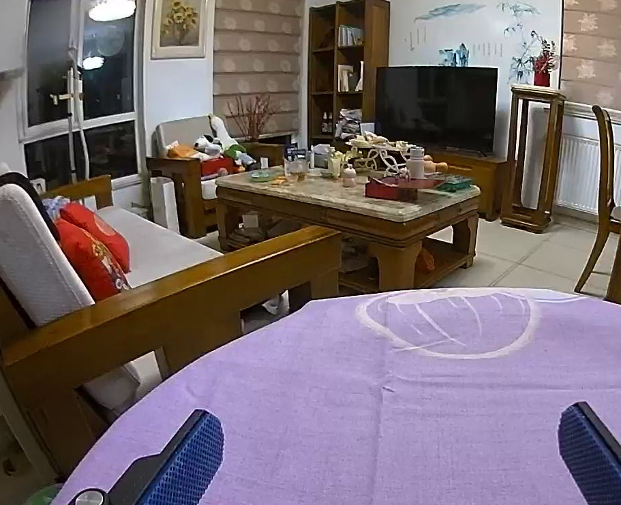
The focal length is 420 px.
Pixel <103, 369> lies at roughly 81 cm from the camera.
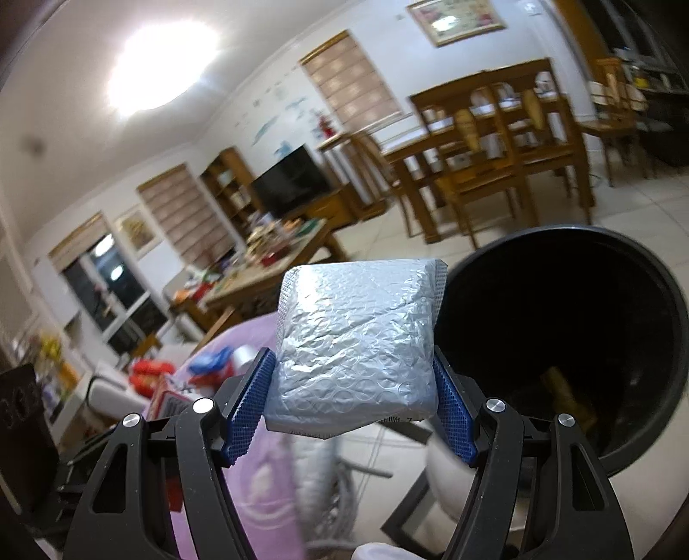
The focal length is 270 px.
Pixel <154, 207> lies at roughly 320 cm from the camera.
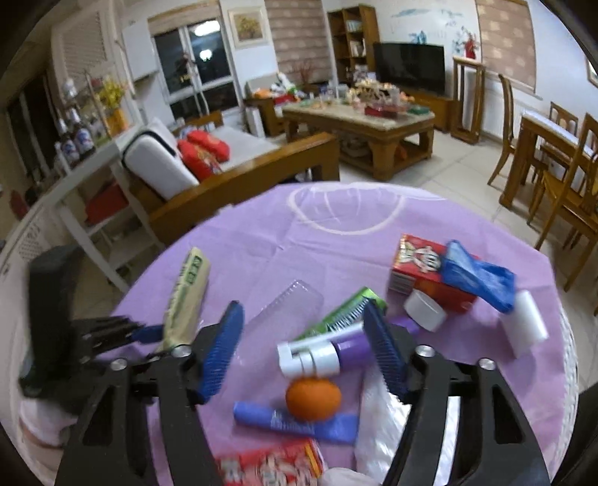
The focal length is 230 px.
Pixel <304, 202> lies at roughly 35 cm from the camera.
